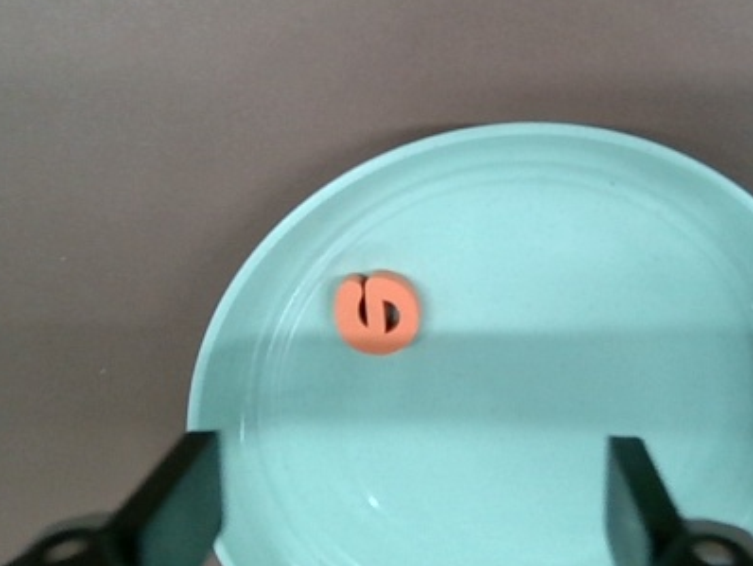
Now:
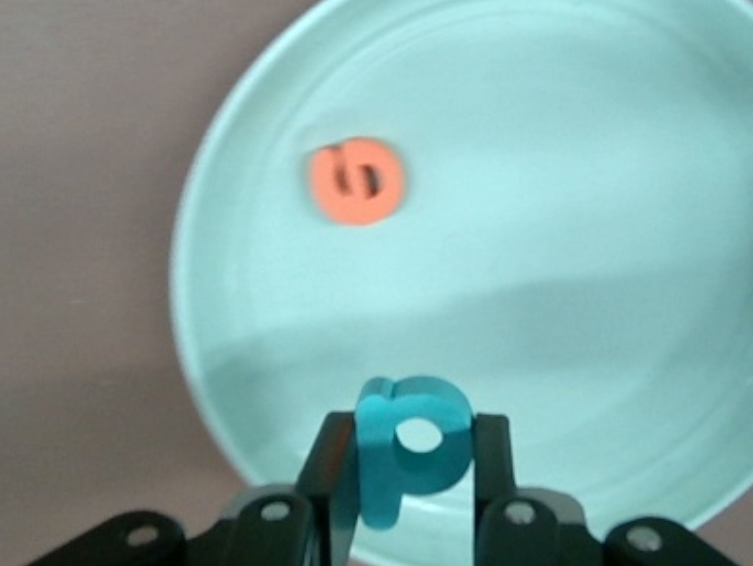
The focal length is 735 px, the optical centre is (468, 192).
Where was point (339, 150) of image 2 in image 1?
[365, 282]
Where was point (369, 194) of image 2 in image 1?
[386, 328]
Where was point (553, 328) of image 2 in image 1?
[543, 475]
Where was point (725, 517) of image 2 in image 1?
out of view
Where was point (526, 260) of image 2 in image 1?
[527, 408]
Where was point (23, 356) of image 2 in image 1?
[48, 411]
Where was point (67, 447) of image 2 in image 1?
[73, 499]
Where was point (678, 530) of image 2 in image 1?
on the gripper
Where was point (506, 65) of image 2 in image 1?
[535, 227]
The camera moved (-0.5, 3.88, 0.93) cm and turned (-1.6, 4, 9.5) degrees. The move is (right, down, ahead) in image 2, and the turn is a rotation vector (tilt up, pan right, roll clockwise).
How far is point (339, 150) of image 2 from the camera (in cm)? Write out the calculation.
Match in image 1: (365, 282)
Lens distortion: small
Corrected for the turn = (365, 282) rotated by (1.6, -4, -9.5) degrees = (328, 282)
Shift in y = 282 − 150 = 132 px
Pixels from centre = 282 − 192 = 90 px
Depth = (focal length × move down − pixels from centre × move ahead) ÷ shift = (735 × 3.88 − 90 × 0.93) ÷ 132 = (2851.8 − 83.7) ÷ 132 = 2768.1 ÷ 132 = 21.0 cm
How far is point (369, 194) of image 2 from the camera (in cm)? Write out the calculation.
Match in image 1: (386, 328)
Lens distortion: small
Corrected for the turn = (386, 328) rotated by (1.6, -4, -9.5) degrees = (356, 324)
Shift in y = 324 − 194 = 130 px
Pixels from centre = 324 − 192 = 132 px
Depth = (focal length × move down − pixels from centre × move ahead) ÷ shift = (735 × 3.88 − 132 × 0.93) ÷ 130 = (2851.8 − 122.76) ÷ 130 = 2729.04 ÷ 130 = 21.0 cm
